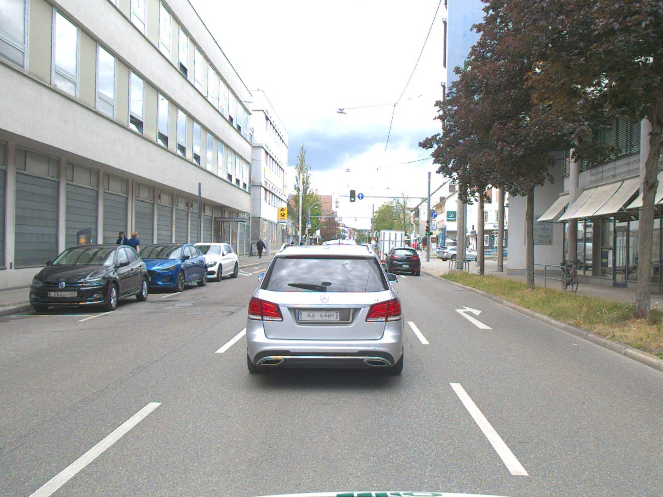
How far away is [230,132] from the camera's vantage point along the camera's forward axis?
154 feet

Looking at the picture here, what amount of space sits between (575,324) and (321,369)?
7.54 m

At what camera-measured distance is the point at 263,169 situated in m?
65.3

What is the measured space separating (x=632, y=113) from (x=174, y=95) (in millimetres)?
22392

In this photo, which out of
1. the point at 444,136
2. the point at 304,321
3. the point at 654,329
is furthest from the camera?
the point at 444,136

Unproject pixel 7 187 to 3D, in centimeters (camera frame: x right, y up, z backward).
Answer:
(-906, 161, -1903)

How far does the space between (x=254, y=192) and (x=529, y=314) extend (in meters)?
49.9

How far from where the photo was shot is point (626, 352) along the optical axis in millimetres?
10189

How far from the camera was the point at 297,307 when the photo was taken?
694 cm

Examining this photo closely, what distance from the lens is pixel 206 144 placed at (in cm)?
4041

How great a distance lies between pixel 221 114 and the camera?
4369 cm

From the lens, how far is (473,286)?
2407 centimetres

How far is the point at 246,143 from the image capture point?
54.5 metres

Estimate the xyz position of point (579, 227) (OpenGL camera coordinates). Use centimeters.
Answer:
(1229, 97, -3277)

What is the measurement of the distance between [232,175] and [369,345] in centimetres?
4360

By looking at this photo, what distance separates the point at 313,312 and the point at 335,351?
48 cm

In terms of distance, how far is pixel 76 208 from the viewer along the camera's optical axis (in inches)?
932

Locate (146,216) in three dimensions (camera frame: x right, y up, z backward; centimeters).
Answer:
(-868, 143, -3177)

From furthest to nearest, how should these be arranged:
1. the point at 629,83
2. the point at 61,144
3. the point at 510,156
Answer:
the point at 510,156 > the point at 61,144 > the point at 629,83

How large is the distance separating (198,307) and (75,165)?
33.7 feet

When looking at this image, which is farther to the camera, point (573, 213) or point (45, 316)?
point (573, 213)

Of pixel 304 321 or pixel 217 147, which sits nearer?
pixel 304 321
